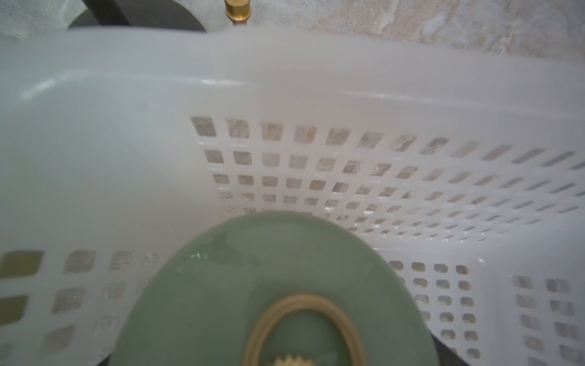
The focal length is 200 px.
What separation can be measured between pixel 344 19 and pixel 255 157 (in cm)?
18.9

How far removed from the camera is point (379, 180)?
0.260 feet

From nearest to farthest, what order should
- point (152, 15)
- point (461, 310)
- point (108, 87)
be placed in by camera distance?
1. point (108, 87)
2. point (461, 310)
3. point (152, 15)

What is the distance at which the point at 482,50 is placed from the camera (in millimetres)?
191

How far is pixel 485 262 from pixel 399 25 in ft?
0.631

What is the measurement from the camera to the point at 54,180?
48 millimetres

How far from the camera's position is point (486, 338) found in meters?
0.126

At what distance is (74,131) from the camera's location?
48 millimetres

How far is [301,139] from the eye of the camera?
6.2cm

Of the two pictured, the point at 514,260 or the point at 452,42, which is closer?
the point at 514,260

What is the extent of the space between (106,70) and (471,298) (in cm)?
19.9

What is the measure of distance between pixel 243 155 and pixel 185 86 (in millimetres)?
25

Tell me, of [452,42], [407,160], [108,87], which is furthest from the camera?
[452,42]

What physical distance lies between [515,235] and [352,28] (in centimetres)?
18.5

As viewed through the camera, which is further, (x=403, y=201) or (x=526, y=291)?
(x=526, y=291)

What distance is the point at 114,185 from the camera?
0.059m

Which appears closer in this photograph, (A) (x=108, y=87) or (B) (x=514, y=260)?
(A) (x=108, y=87)

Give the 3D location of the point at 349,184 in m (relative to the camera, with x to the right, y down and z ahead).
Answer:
(0.022, 0.001, 0.080)

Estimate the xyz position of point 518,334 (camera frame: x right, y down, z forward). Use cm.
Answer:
(13.7, 8.6, 12.6)

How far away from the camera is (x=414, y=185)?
3.05 inches

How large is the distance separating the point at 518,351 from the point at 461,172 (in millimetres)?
136

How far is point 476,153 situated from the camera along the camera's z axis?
0.063 m

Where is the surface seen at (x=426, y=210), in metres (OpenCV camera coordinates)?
(0.058, 0.011, 0.091)
